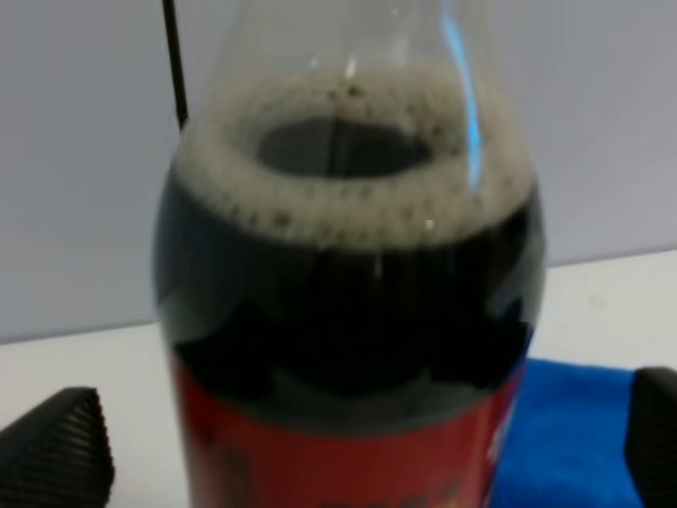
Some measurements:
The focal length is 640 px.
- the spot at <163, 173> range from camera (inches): 12.0
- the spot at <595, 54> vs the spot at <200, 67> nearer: spot at <200, 67>
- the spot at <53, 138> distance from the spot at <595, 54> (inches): 10.4
